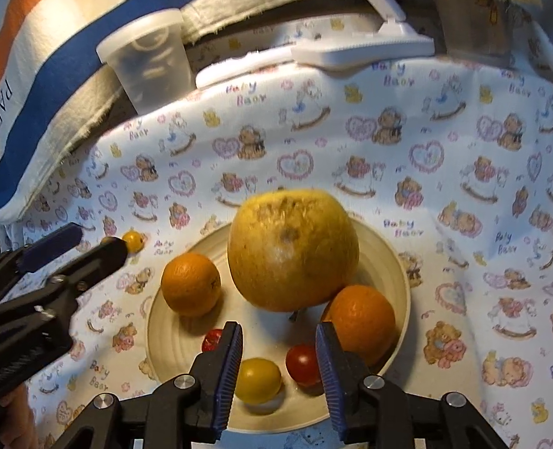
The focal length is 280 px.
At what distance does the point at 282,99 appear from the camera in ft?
0.752

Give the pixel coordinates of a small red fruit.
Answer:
[213, 340]

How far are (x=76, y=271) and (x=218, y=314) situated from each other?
0.120 m

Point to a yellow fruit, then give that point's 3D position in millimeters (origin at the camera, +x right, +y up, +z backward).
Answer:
[258,380], at (-10, -86, -136)

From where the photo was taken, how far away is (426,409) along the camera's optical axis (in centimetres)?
6.0

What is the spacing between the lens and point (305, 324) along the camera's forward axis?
0.598 ft

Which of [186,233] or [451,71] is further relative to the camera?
[186,233]

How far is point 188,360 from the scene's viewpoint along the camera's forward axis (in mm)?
177

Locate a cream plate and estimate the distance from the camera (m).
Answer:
(399, 270), 0.176 m

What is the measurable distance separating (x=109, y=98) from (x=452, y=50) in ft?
1.246

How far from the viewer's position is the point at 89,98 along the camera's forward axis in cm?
24.5

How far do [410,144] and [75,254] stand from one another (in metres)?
0.494

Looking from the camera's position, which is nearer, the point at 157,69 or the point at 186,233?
the point at 157,69

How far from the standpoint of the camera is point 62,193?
1.122ft

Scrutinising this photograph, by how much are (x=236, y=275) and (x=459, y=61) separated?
0.875ft

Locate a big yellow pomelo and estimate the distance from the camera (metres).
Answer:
[293,249], 0.144 metres

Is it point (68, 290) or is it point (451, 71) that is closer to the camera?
point (68, 290)

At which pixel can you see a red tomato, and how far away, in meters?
(302, 364), 0.140 meters

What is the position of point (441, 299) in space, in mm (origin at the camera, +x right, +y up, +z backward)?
(121, -51, -171)

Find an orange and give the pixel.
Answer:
(190, 284)

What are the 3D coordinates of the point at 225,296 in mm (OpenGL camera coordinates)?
(-42, -59, -220)

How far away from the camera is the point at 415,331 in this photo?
159 millimetres

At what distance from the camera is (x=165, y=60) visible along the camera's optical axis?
240mm
